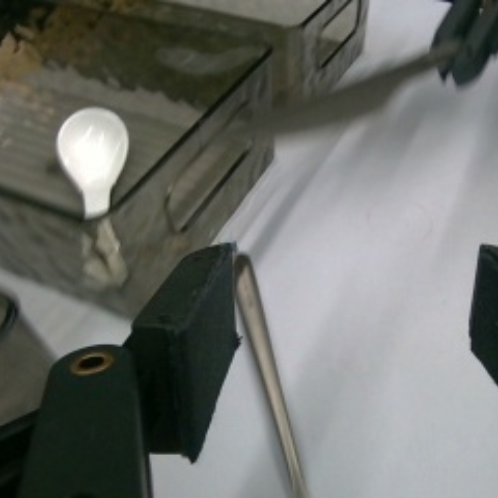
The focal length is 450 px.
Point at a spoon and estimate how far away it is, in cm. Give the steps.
Pixel: (94, 135)
Edges: (67, 172), (128, 146)
Apparent size = √((128 - 67)² + (172 - 146)²) = 66 px
Real size ≈ 4.0 cm
Depth = focal length × real size / apparent size = 450 × 4.0 / 66 = 27.3 cm
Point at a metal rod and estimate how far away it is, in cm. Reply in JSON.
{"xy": [250, 303], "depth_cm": 22.8}
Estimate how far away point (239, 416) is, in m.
0.20
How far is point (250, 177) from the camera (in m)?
0.28
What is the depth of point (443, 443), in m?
0.19
